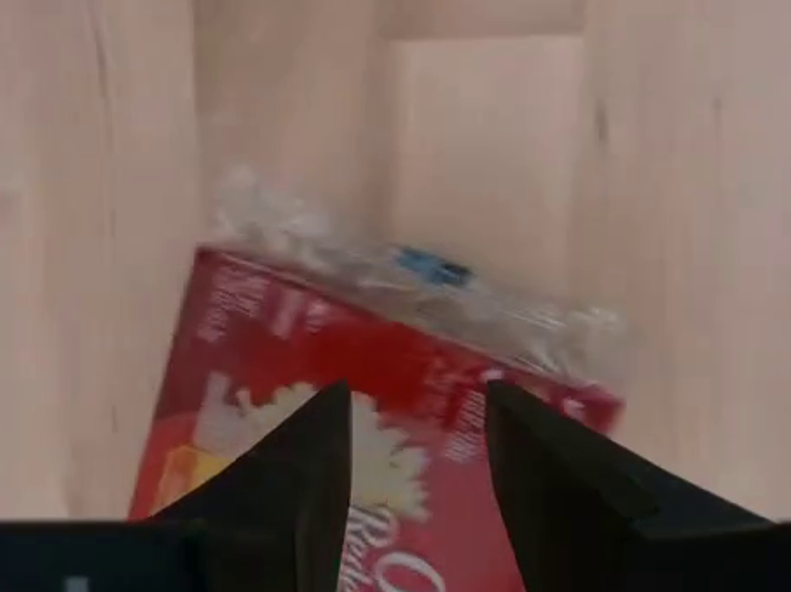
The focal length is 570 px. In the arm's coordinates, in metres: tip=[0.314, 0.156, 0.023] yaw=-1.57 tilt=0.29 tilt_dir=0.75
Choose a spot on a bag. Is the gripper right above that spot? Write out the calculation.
Bag: at (371, 439)
Spot straight below the gripper: (434, 376)
Offset right in the picture ≈ -0.014 m
Offset up in the picture ≈ -0.016 m
Picture right, in the arm's axes = (cos(yaw), sin(yaw)) = (cos(-1.57), sin(-1.57)) = (0.001, -1.000)
Picture up, in the arm's axes = (-sin(yaw), cos(yaw)) = (1.000, 0.001)
Move = offset right * picture right + offset up * picture up = -0.014 * (0.001, -1.000) + (-0.016) * (1.000, 0.001) = (-0.016, 0.014) m
New position = tip + move = (0.314, 0.156) + (-0.016, 0.014) = (0.298, 0.170) m
Distance to move = sqrt((-0.016)^2 + 0.014^2) = 0.021 m
Lined up (within 0.02 m)? 0.021 >= 0.02, so no
